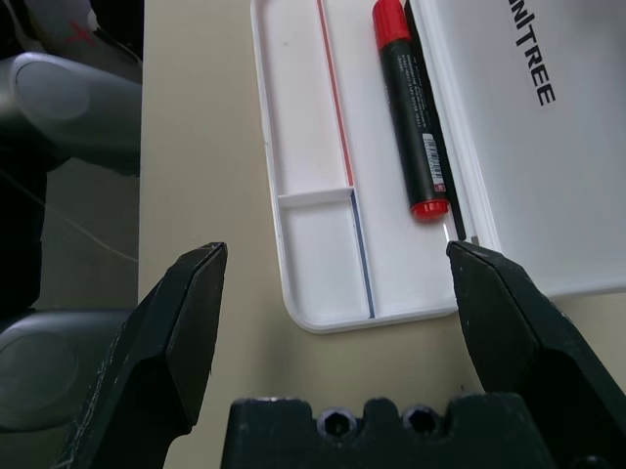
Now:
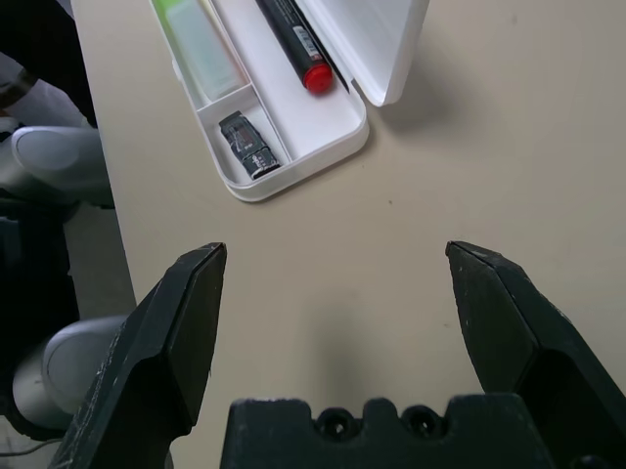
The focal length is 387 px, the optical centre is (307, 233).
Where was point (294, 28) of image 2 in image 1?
[424, 136]
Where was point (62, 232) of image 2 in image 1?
[43, 187]
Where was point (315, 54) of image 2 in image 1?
[439, 182]
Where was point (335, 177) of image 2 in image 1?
[411, 337]
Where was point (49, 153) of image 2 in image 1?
[54, 96]
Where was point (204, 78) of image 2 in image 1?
[293, 143]
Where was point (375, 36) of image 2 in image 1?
[536, 230]
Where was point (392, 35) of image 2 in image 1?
[571, 262]
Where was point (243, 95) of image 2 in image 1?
[335, 190]
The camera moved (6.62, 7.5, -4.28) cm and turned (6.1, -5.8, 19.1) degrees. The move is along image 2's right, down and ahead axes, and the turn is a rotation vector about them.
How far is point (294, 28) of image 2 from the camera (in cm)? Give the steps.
Match in image 1: (424, 136)
Lens distortion: small
With the camera's turn undone = (424, 136) rotated by (-6.1, 5.8, -19.1) degrees = (432, 136)
Parallax in x = 432 - 294 = 138 px
Pixels from centre = 432 - 307 = 125 px
Depth = (focal length × move right - pixels from centre × move ahead) / parallax = (387 × 6.62 - 125 × (-4.28)) / 138 = (2561.94 - (-535)) / 138 = 3096.94 / 138 = 22.4 cm
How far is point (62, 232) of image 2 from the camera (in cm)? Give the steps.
Match in image 1: (43, 187)
Lens distortion: small
With the camera's turn undone = (43, 187) rotated by (-6.1, 5.8, -19.1) degrees = (101, 307)
Parallax in y = 307 - 232 = 75 px
Pixels from centre = 307 - 233 = 74 px
Depth = (focal length × move down - pixels from centre × move ahead) / parallax = (387 × 7.5 - 74 × (-4.28)) / 75 = (2902.5 - (-316.72)) / 75 = 3219.22 / 75 = 42.9 cm
